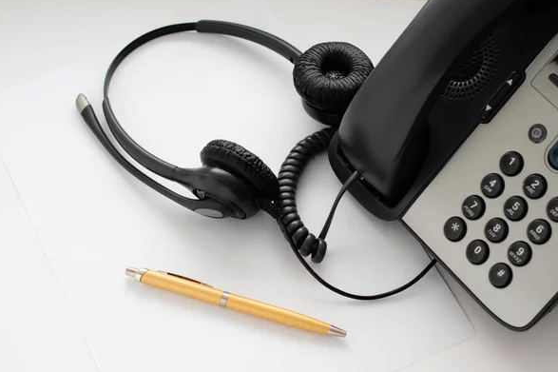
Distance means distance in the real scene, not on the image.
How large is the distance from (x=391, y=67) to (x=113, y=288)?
1.01 feet

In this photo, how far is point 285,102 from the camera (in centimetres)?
68

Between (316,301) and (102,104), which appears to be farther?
(102,104)

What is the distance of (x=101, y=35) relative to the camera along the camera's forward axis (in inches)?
28.1

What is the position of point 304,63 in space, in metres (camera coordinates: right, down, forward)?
(0.03, -0.12, 0.63)

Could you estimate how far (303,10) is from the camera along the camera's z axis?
0.74 meters

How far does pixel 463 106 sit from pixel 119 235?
334 millimetres

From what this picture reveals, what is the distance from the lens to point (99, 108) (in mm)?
668

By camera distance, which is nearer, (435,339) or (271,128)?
(435,339)

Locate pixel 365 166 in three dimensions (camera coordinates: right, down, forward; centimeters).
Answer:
(8, -2, 57)

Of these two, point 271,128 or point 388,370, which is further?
point 271,128

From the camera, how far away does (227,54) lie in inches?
28.1

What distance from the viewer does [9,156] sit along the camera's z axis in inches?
24.5

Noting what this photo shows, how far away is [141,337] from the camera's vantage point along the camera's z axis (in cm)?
53

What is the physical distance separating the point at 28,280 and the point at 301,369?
25cm

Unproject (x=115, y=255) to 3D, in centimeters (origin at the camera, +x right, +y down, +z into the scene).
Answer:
(-15, 6, 57)

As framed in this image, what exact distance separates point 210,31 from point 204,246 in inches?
10.7

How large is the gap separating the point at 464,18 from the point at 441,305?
0.25 m

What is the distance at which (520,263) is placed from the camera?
513mm

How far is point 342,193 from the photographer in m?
0.58

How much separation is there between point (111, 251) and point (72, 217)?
0.18 feet
